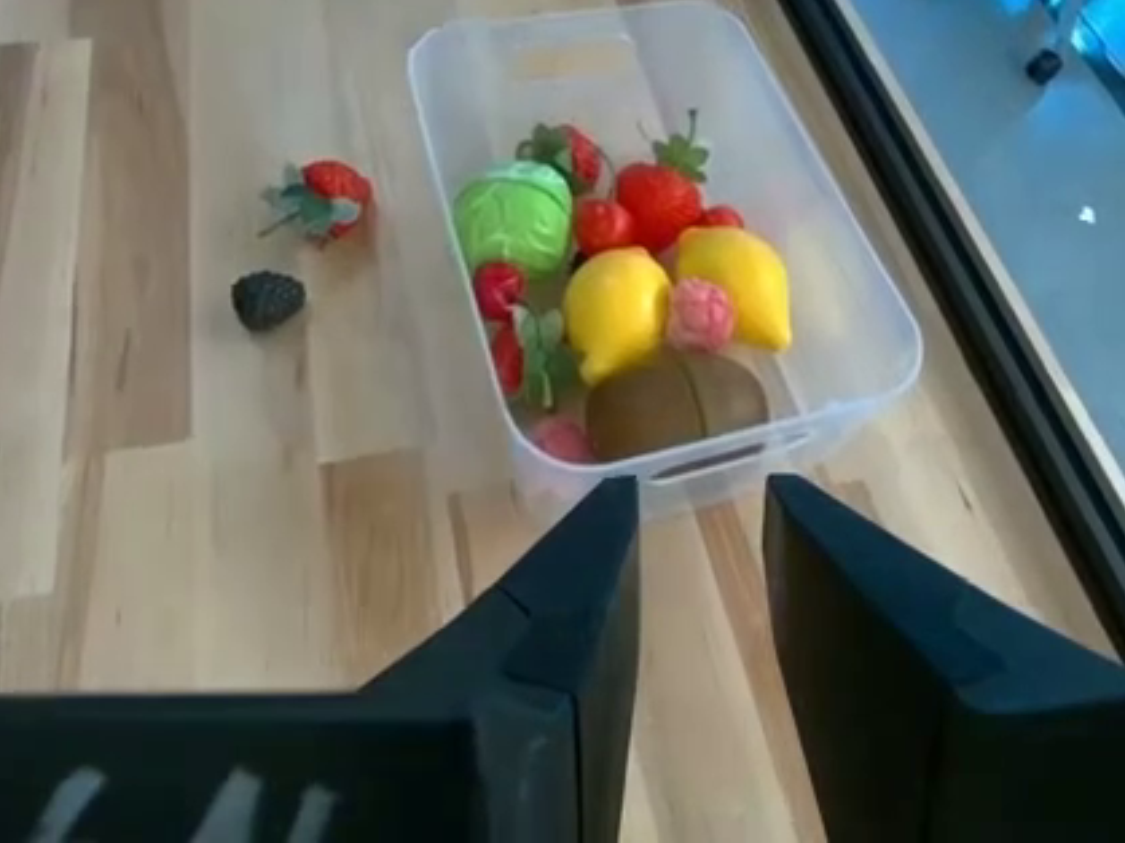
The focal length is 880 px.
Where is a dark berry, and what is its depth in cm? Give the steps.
Pixel: (272, 296)
Edges: (232, 302), (304, 302)
Apparent size = 304 - 232 = 72 px
Physical size ~ 2.6 cm
Distance = focal length * physical size / apparent size = 880 * 2.6 / 72 = 31.8 cm
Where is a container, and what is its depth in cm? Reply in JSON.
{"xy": [656, 253], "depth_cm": 36.3}
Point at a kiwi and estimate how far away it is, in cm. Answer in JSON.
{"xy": [669, 404], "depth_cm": 30.5}
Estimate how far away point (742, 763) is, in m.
0.286
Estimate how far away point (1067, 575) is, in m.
0.335
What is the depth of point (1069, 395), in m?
0.361
